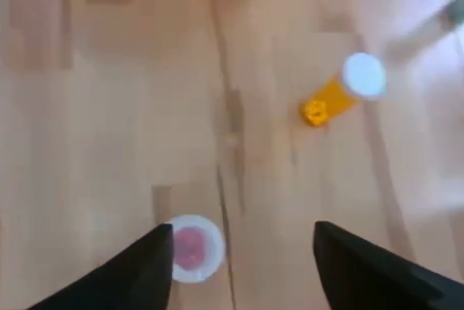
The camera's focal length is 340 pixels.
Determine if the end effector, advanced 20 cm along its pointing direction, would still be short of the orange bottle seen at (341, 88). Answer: No.
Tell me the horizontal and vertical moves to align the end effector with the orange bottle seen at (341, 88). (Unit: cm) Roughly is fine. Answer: 6 cm to the right, 4 cm up.
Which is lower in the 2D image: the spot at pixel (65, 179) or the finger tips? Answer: The finger tips.
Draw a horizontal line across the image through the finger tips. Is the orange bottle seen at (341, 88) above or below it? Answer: Above.
